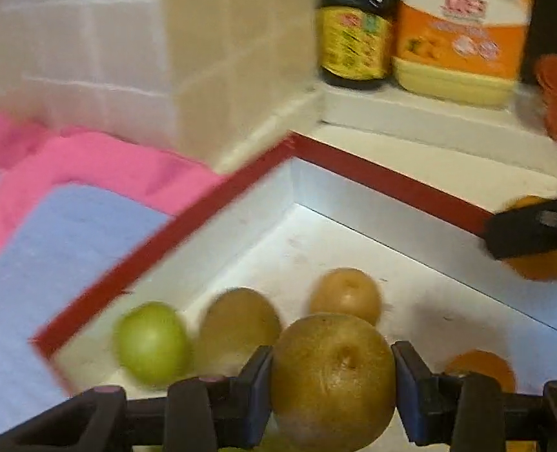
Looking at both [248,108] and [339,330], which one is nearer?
[339,330]

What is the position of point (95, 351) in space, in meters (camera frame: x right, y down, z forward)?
(-0.109, 0.072, 0.264)

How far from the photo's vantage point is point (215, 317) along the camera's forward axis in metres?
0.250

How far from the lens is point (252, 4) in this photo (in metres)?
0.395

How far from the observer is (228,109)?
420 millimetres

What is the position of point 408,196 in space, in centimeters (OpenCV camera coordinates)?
(8.0, -1.9, 29.1)

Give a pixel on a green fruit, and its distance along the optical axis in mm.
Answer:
(152, 342), 252 mm

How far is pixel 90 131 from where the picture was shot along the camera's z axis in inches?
15.93

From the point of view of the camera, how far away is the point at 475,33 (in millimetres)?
449

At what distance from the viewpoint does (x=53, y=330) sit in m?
0.238

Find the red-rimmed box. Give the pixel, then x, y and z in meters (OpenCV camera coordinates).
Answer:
(383, 182), at (0.066, -0.027, 0.300)

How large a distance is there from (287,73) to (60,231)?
277 mm

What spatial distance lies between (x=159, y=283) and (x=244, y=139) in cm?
20.9

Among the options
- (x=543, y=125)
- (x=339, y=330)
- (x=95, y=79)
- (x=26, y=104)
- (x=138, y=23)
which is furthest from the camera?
(x=543, y=125)

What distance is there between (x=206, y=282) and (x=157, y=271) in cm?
4.6

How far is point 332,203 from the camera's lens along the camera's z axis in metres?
0.345

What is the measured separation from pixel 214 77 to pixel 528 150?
0.337m

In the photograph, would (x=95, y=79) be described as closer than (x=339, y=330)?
No

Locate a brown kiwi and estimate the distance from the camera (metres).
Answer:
[333, 383], 0.119 metres

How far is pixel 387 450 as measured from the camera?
0.228 meters
